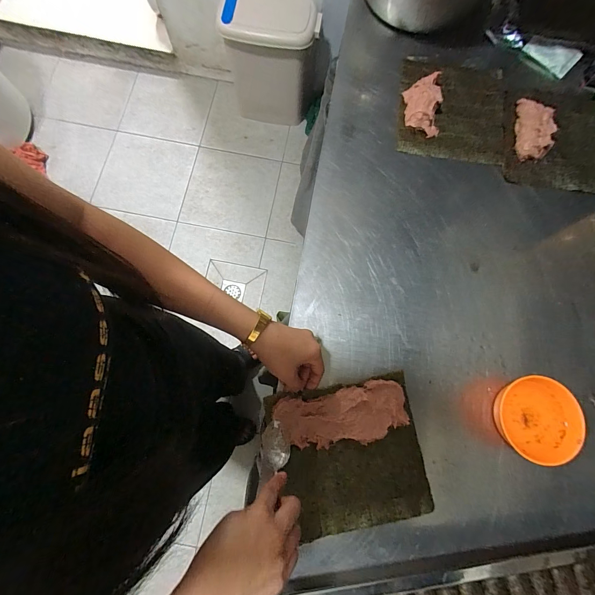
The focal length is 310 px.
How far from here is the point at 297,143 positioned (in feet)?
4.615

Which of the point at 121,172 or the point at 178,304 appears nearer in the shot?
the point at 178,304

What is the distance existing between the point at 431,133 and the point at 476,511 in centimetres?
57.7

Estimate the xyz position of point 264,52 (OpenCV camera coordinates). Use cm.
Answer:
(-12.1, -89.5, 112.6)

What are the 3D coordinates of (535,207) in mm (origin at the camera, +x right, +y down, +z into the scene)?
(391, -148, 508)

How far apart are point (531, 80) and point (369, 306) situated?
1.704 ft

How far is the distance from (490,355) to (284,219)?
1060 mm

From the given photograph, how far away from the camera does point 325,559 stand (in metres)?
0.385

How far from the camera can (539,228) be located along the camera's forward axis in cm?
49.9

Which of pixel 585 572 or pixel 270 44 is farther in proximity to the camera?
pixel 270 44

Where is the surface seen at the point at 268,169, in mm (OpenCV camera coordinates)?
(-135, -591, 1425)

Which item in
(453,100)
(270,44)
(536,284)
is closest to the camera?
(536,284)

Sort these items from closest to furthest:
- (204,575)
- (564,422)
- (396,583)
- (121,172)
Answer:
(204,575) → (396,583) → (564,422) → (121,172)

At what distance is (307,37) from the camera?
110.0 cm

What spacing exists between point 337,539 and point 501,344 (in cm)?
35.2

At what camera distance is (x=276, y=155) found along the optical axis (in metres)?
1.421

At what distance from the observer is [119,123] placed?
4.899 feet

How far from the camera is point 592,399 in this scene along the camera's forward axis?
436mm

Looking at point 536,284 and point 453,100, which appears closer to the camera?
point 536,284

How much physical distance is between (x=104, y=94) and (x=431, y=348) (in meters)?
1.862

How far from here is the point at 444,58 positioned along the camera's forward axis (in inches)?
21.74

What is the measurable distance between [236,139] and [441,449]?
1457mm

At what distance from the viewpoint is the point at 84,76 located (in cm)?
149.7
